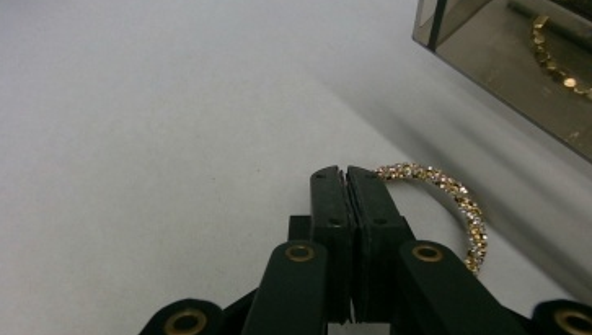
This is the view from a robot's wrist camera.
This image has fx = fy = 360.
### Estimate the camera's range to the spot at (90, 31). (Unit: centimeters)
16.5 cm

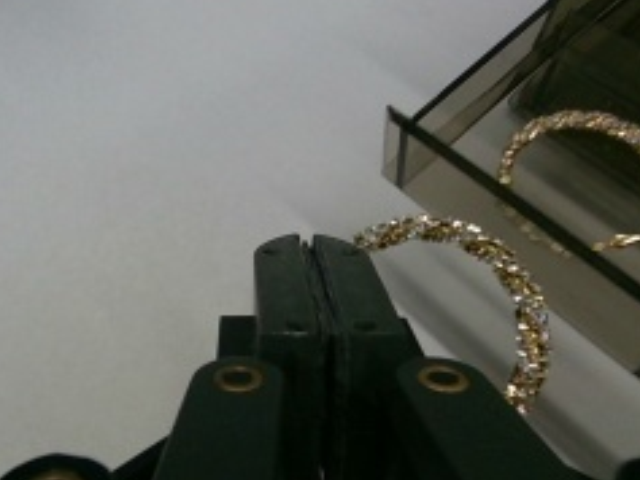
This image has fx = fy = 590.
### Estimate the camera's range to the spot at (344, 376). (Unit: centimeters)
7.7 cm

